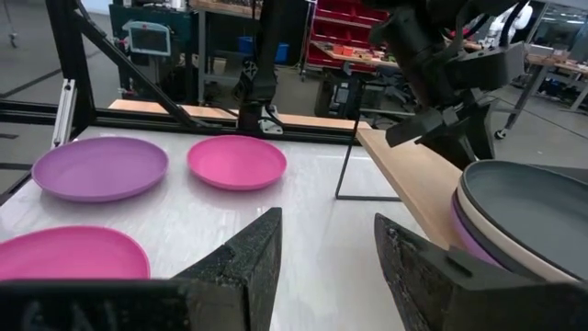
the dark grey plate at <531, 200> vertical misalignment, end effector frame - Down by 8.0 cm.
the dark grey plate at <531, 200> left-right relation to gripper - Right.
